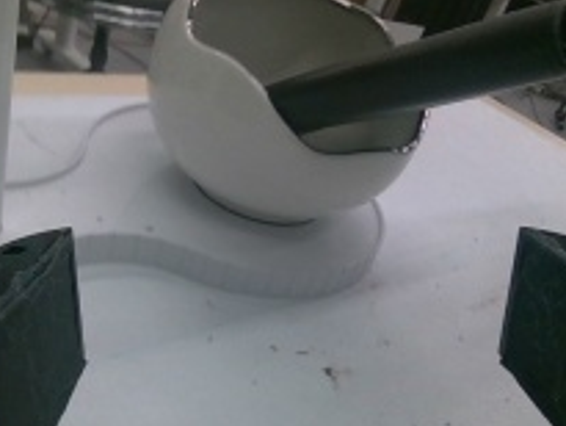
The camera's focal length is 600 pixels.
Question: Guess how far point (117, 297) is from the lens.
Answer: 0.24 meters

Question: closer to camera: point (219, 208) or point (263, 374)?
Answer: Point (263, 374)

Question: So how far away from us is point (448, 347) in this picture?
Answer: 0.29 meters

Question: Calculate the distance from point (219, 208) to point (343, 178).
Answer: 0.07 meters

Question: Where along the depth axis is point (144, 200), counting from the camera?
Answer: 0.28 meters

Question: What's the camera's distance to point (230, 219)?
Answer: 0.29 meters

Question: Distance of point (343, 178) from the lens?
Answer: 0.26 meters

